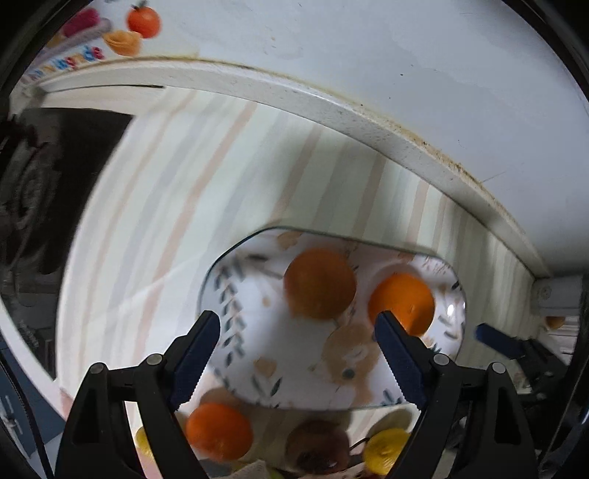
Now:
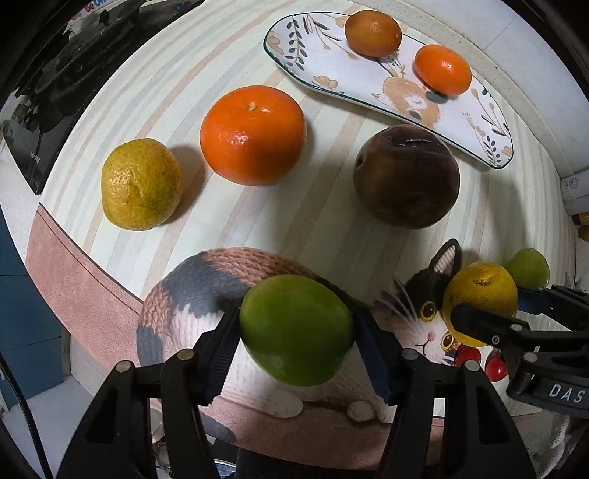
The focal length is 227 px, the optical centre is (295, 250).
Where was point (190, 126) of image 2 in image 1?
hidden
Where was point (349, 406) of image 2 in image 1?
out of view
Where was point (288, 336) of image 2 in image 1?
out of view
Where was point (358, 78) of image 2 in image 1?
[297, 350]
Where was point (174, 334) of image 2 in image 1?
out of view
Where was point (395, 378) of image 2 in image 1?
on the gripper
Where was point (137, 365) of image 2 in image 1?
out of view
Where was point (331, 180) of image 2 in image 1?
[274, 432]
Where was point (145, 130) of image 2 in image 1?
hidden
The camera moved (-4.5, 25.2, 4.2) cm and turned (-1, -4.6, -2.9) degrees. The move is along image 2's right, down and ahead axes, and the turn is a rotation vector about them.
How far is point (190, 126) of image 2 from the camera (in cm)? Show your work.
Match in image 1: hidden, so can't triangulate
Depth by eye ≈ 15.5 cm
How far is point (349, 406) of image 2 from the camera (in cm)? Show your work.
Match in image 1: out of view, so can't triangulate
Depth by eye ≈ 14.6 cm
